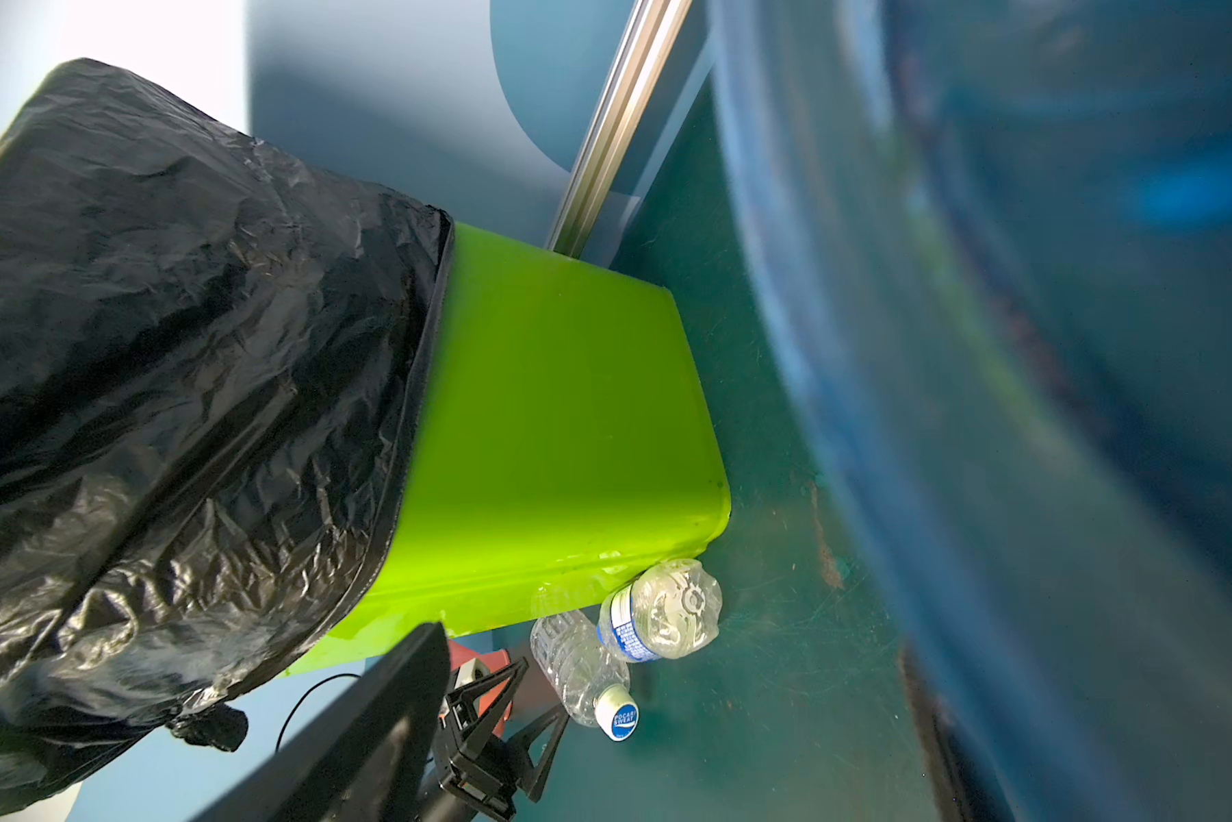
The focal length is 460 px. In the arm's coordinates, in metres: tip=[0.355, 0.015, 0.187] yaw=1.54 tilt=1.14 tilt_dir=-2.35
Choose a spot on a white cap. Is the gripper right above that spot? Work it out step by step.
White cap: at (613, 709)
Going straight down, the gripper lands at: (1024, 559)
Offset right in the image ≈ -0.289 m
Offset up in the image ≈ -0.141 m
Image right, in the arm's axes = (cos(yaw), sin(yaw)) = (cos(1.54), sin(1.54)) = (0.031, 1.000)
Image up, in the arm's axes = (-sin(yaw), cos(yaw)) = (-1.000, 0.031)
Move = offset right × image right + offset up × image up = -0.289 × (0.031, 1.000) + (-0.141) × (-1.000, 0.031) = (0.132, -0.293) m
New position = tip + move = (0.355, 0.015) + (0.132, -0.293) = (0.487, -0.278) m
Distance to move = √(0.132² + (-0.293)²) = 0.321 m
Lined up (within 0.02 m)? 0.321 ≥ 0.02, so no
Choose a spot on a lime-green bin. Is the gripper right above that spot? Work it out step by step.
Lime-green bin: at (568, 481)
Going straight down, the gripper lands at: (1024, 559)
Offset right in the image ≈ -0.174 m
Offset up in the image ≈ 0.031 m
Image right, in the arm's axes = (cos(yaw), sin(yaw)) = (cos(1.54), sin(1.54)) = (0.031, 1.000)
Image up, in the arm's axes = (-sin(yaw), cos(yaw)) = (-1.000, 0.031)
Move = offset right × image right + offset up × image up = -0.174 × (0.031, 1.000) + 0.031 × (-1.000, 0.031) = (-0.036, -0.173) m
New position = tip + move = (0.355, 0.015) + (-0.036, -0.173) = (0.319, -0.158) m
Distance to move = √((-0.036)² + (-0.173)²) = 0.177 m
Lined up (within 0.02 m)? 0.177 ≥ 0.02, so no
